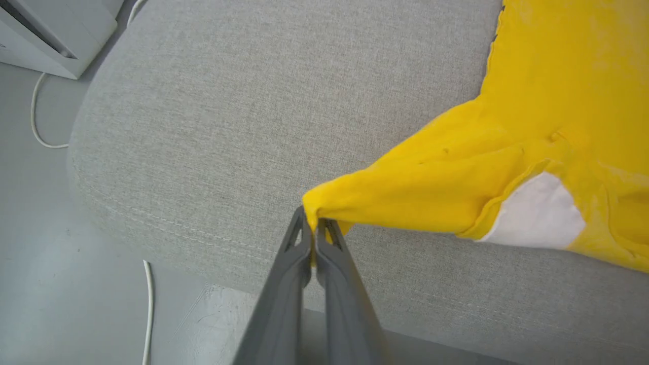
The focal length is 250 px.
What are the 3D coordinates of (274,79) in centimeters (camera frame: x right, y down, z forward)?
(-3.6, -7.5, 19.0)

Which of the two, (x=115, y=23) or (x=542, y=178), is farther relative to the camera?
(x=115, y=23)

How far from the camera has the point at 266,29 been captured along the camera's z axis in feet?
0.670

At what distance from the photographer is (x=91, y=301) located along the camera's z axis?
1.550ft

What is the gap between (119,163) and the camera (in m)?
0.184

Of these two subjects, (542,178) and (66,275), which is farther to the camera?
(66,275)

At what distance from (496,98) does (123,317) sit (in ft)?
2.182

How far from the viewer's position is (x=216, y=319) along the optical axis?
18.02 inches

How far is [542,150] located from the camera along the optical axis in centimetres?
14.9

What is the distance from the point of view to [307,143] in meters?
0.177

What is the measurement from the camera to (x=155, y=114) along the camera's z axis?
0.187 m

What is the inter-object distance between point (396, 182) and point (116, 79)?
0.239m

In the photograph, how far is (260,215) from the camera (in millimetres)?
170

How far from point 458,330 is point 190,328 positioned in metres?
0.482

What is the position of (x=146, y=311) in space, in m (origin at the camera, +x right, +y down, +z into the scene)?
(-0.334, 0.254, 0.466)

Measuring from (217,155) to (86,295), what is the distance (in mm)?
552

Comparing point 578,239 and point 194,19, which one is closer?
point 578,239

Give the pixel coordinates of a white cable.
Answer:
[33,121]
